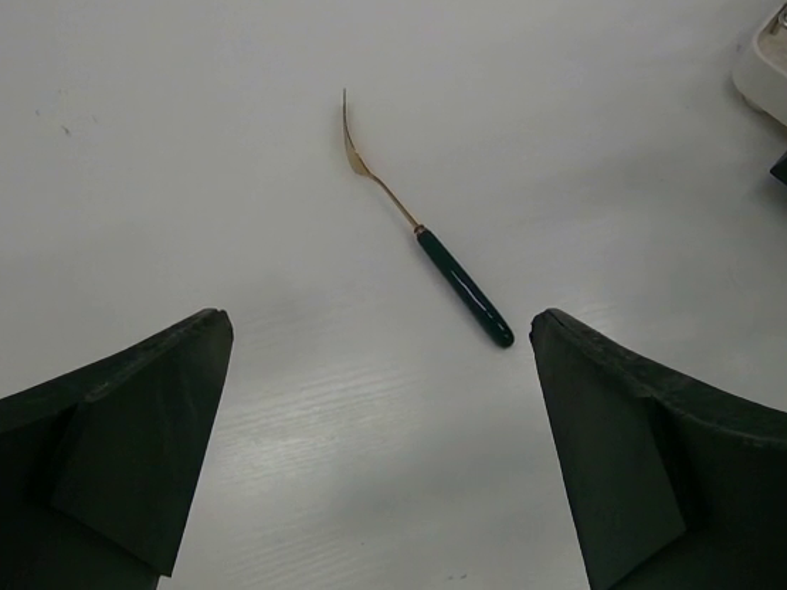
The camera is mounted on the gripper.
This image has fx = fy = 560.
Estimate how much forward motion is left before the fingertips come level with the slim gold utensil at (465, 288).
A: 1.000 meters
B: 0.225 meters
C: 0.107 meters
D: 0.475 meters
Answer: C
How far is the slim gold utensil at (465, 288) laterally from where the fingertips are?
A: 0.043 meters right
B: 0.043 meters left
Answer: A
